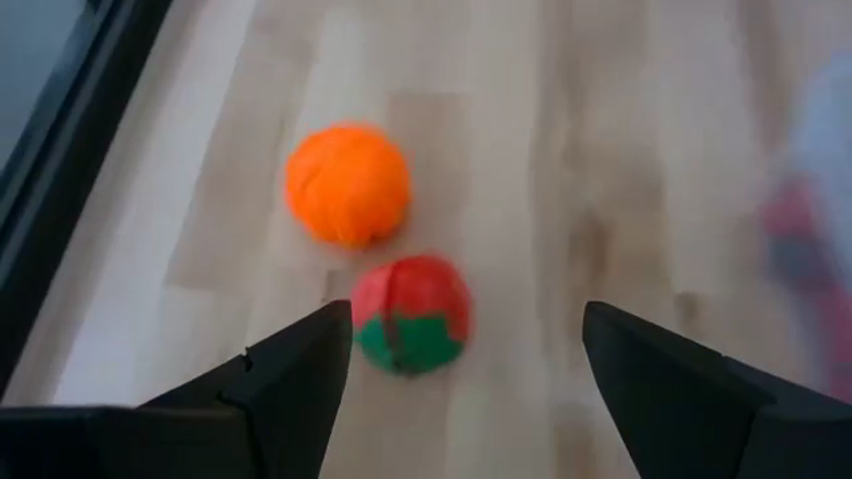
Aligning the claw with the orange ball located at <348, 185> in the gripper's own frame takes 1.6 inches left and 0.8 inches up.
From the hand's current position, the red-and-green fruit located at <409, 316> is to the left.
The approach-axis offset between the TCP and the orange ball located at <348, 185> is 2.6 inches.
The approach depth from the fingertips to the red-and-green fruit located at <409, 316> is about 1.1 inches.
